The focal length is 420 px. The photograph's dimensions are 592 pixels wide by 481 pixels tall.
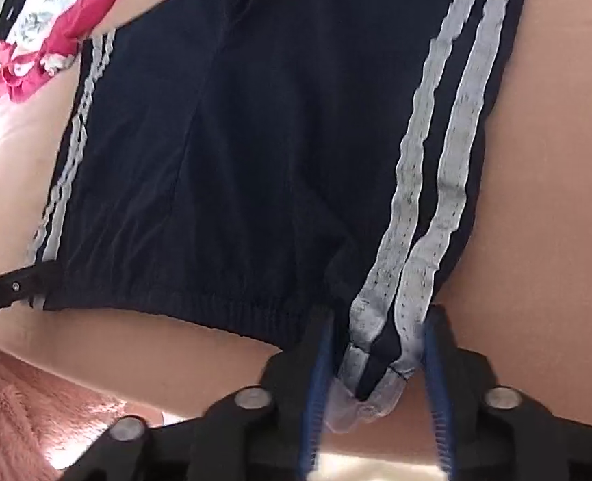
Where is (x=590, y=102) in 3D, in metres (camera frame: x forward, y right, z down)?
(0.125, 0.110, -0.052)

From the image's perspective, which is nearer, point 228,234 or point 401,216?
point 401,216

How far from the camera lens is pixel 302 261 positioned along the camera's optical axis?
158 millimetres

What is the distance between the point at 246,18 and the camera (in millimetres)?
221

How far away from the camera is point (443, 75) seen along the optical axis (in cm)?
15.2

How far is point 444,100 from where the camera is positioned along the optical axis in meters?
0.149

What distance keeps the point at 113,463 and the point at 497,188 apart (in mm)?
142

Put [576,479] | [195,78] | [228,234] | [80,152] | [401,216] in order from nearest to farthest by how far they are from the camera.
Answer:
1. [576,479]
2. [401,216]
3. [228,234]
4. [195,78]
5. [80,152]

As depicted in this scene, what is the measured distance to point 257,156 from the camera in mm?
188

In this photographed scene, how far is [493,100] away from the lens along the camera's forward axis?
141mm

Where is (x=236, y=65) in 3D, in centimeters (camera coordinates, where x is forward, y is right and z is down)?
(21.6, -3.5, -9.4)

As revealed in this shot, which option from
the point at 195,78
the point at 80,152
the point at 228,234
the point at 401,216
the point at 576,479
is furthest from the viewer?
the point at 80,152

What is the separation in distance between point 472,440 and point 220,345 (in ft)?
0.438

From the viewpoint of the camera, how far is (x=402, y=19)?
0.171 m

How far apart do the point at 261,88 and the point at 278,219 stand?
74 millimetres

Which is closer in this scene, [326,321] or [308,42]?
[326,321]

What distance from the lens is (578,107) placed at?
0.128m

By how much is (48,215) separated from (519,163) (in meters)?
0.317

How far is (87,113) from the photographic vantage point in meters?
0.303

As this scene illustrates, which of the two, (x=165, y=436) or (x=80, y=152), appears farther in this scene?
(x=80, y=152)

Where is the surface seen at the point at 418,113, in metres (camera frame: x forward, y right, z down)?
(0.152, 0.046, -0.049)

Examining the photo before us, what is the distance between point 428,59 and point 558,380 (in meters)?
0.134

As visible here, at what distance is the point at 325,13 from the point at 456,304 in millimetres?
155
